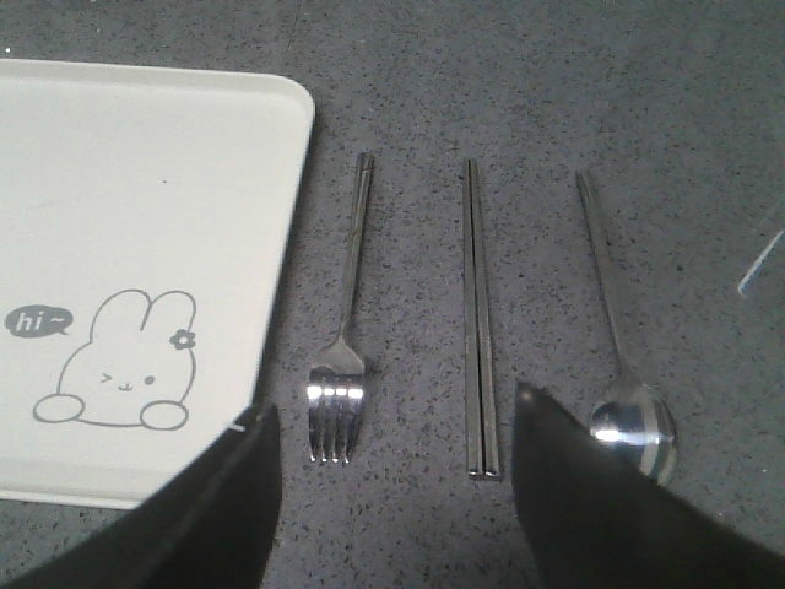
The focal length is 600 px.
**Rotate the picture 90 degrees clockwise: which edge, top or bottom, is the spoon @ column 633, row 422 now closer to?
a) top
b) bottom**
b

**Were the spoon @ column 633, row 422 dragged directly toward the gripper, would it drift right or left in this view?
a) left
b) right**
a

